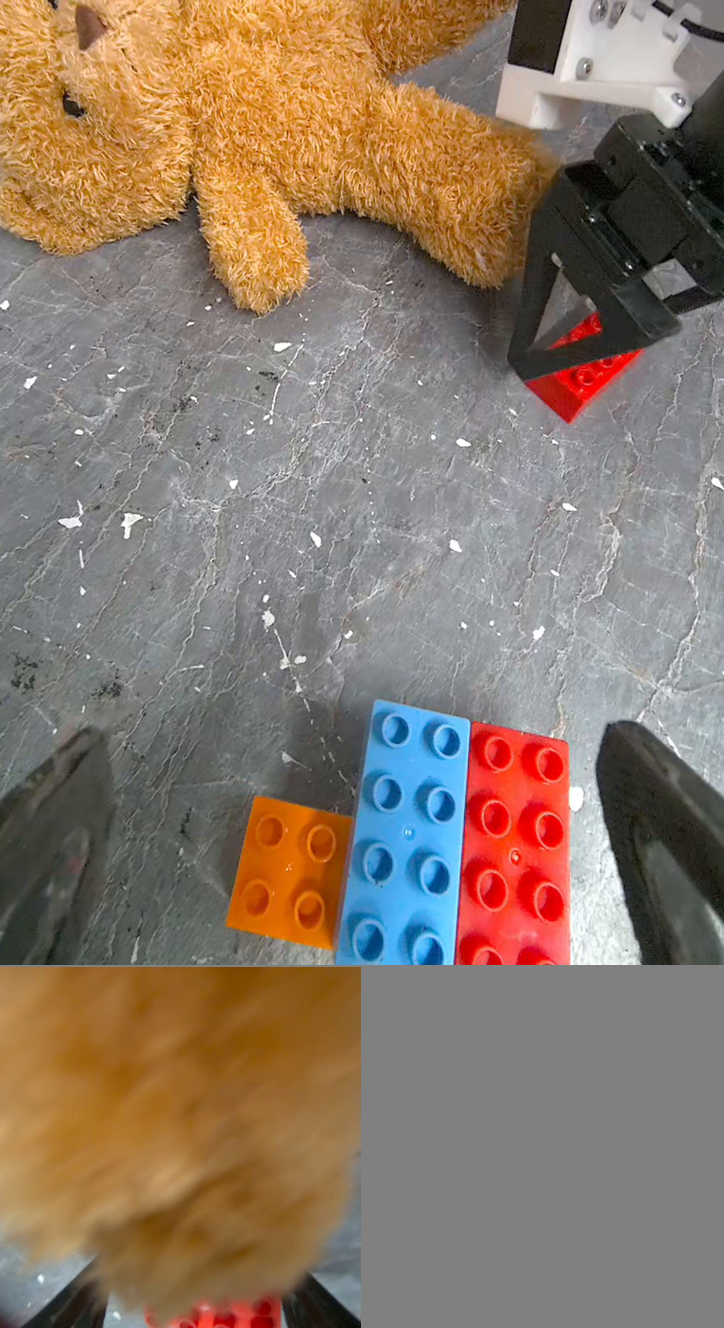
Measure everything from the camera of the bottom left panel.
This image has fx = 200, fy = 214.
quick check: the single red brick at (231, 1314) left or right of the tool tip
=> right
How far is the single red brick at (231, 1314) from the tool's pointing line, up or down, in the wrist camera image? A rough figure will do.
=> 0.01 m down
